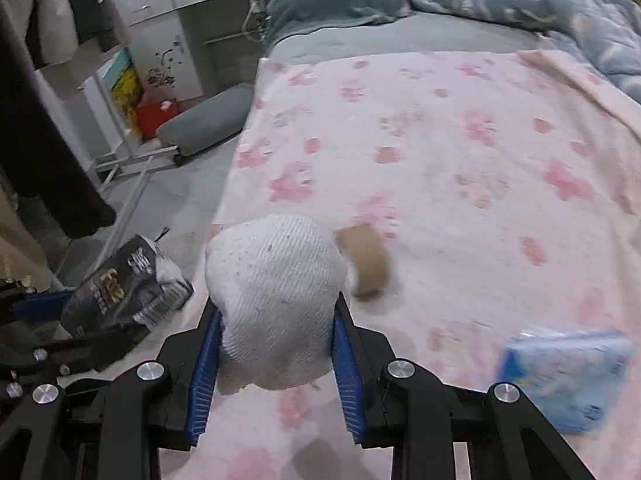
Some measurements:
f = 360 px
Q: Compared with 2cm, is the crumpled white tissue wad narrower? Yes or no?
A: no
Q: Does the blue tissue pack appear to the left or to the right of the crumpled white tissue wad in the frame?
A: right
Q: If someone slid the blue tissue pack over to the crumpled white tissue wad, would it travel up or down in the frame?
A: up
